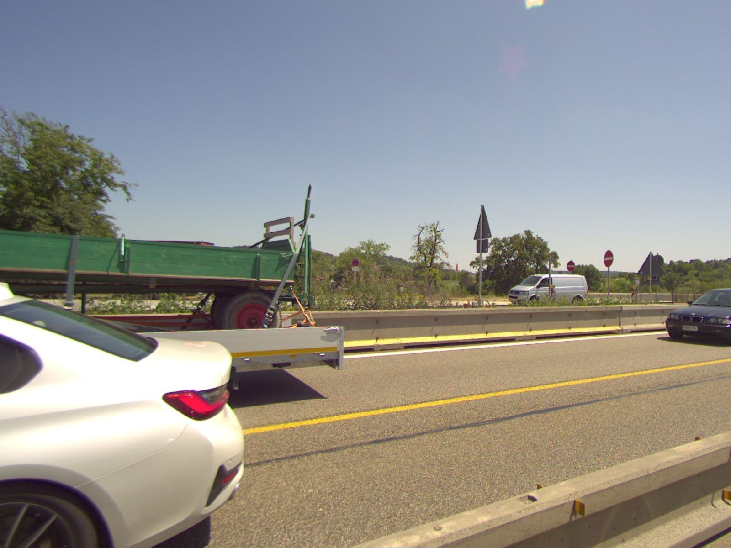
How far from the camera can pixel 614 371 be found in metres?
7.16

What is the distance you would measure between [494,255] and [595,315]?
67081 millimetres

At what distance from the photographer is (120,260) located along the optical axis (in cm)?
493

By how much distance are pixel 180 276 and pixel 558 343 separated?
8.34m

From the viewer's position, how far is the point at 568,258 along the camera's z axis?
3133 centimetres

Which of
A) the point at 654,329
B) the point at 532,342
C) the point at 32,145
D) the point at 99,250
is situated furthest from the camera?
the point at 32,145

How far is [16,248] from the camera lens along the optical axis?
14.9 feet

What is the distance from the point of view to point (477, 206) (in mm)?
13923

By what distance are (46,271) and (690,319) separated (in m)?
13.5

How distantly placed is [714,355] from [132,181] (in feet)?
162

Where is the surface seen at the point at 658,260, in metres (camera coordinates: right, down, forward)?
(14.50, -0.65, 21.31)

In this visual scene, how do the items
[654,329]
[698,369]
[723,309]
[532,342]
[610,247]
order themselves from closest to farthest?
[698,369] → [532,342] → [723,309] → [654,329] → [610,247]

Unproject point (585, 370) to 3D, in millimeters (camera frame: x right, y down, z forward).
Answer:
(3694, 1558, 7289)

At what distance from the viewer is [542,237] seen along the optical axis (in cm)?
7382

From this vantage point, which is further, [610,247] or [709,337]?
[610,247]

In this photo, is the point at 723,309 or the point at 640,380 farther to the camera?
the point at 723,309

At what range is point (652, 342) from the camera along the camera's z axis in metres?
10.5

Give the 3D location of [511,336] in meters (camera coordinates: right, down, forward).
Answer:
(3.68, 1.52, 11.07)

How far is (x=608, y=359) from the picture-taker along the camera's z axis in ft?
27.0

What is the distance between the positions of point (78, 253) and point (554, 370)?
265 inches

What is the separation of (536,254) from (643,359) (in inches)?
2671

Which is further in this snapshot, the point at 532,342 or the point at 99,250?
the point at 532,342

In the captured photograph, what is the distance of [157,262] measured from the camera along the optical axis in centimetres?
510
